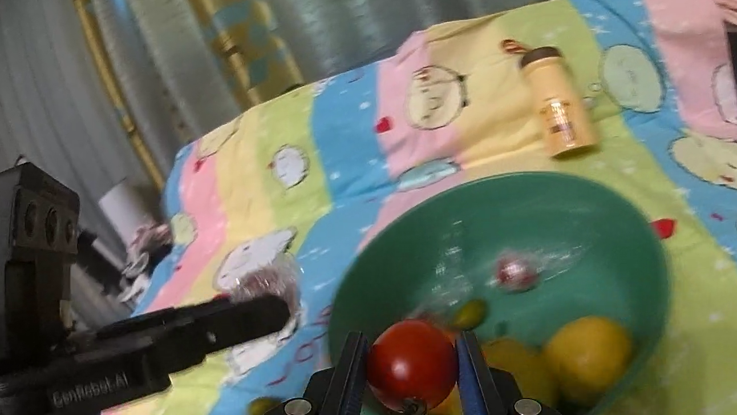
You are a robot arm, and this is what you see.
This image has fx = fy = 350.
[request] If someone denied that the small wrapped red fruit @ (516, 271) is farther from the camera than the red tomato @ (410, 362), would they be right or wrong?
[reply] wrong
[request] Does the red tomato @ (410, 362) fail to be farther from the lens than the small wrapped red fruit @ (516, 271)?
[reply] yes
